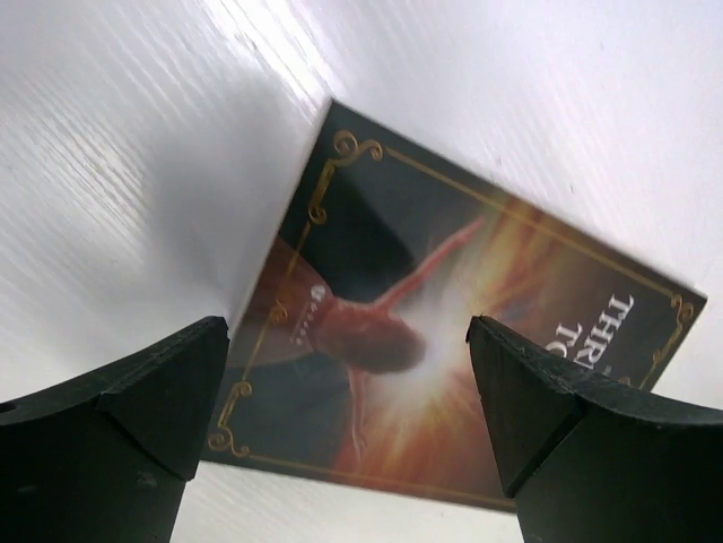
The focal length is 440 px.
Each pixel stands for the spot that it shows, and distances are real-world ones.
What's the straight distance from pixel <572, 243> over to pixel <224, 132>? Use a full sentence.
The distance from pixel <572, 243> to pixel <224, 132> is 14.1 cm.
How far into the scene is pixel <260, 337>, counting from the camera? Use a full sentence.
In camera coordinates, pixel <260, 337> has a depth of 16.1 cm.
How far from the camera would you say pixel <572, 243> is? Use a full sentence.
Pixel <572, 243> sits 18.2 cm from the camera.
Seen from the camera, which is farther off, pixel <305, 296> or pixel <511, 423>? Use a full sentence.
Of the pair pixel <305, 296> and pixel <511, 423>, the one farther out is pixel <305, 296>.
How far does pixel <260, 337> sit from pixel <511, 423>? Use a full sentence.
The distance of pixel <511, 423> from pixel <260, 337> is about 9.1 cm.
